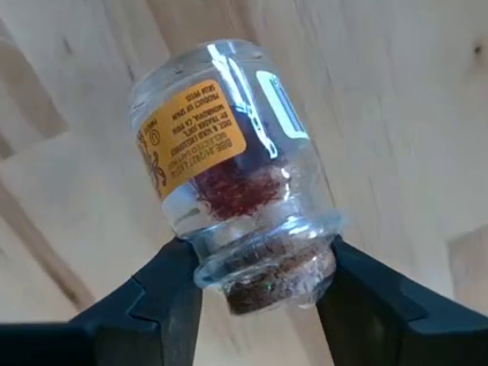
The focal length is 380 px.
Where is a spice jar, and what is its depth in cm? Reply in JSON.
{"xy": [227, 147], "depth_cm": 8.4}
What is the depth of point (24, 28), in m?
0.119
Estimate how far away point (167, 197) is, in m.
0.091
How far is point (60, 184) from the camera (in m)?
0.143
